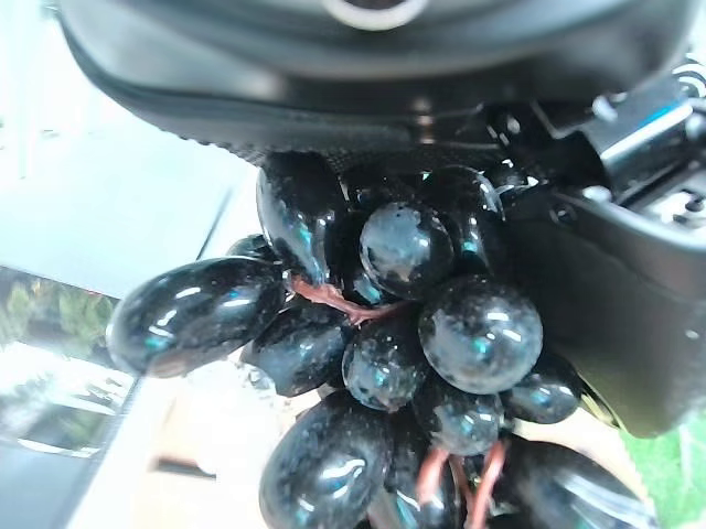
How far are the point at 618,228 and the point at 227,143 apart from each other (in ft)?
0.240

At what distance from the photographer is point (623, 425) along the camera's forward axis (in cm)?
8.2

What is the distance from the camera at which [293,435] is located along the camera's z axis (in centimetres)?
8.0

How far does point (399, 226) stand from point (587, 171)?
3.5 centimetres

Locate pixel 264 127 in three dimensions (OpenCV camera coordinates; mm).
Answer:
(-18, -25, 57)

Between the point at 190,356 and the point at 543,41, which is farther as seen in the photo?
the point at 190,356

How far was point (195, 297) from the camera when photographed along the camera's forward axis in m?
0.067

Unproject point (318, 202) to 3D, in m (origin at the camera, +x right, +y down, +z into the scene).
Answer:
(-0.011, -0.016, 0.073)

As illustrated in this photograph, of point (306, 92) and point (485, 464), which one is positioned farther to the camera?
point (485, 464)

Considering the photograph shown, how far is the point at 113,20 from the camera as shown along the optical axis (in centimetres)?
4.2

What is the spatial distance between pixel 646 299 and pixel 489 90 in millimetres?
48

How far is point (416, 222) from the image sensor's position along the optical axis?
71 millimetres

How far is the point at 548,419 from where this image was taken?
3.15 inches

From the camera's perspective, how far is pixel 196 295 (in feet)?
0.220

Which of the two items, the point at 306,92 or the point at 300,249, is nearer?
the point at 306,92

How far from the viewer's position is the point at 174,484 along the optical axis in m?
0.181

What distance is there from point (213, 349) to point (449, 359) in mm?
49

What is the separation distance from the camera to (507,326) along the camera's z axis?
65 mm

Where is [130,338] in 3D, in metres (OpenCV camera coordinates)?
(-0.046, 0.012, 0.064)

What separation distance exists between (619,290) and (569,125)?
3.3 cm

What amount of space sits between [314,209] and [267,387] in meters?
0.042
